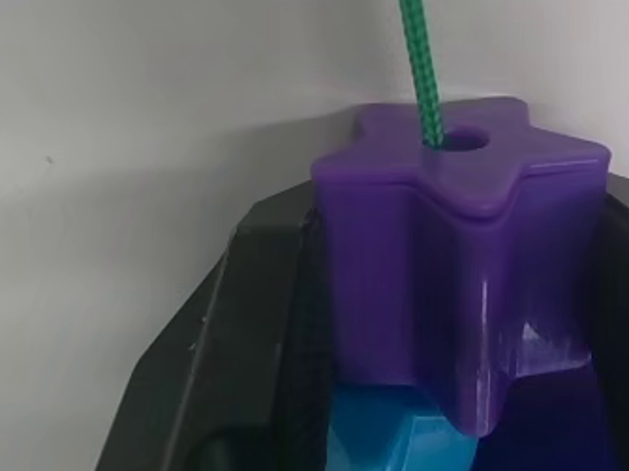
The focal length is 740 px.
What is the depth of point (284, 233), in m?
0.075
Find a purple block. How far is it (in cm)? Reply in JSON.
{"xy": [459, 241], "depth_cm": 7.5}
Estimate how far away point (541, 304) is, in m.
0.084
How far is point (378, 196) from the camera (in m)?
0.081
